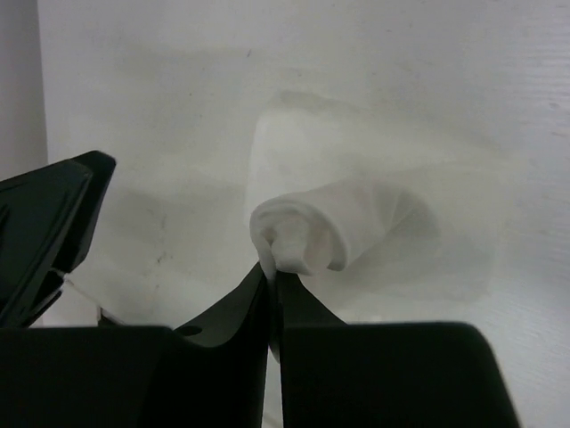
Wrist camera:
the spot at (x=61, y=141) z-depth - 0.490 m.
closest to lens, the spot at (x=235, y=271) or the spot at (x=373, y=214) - The spot at (x=373, y=214).
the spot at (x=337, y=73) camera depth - 0.247 m.
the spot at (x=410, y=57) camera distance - 0.219 m.
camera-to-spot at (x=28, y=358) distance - 0.032 m.
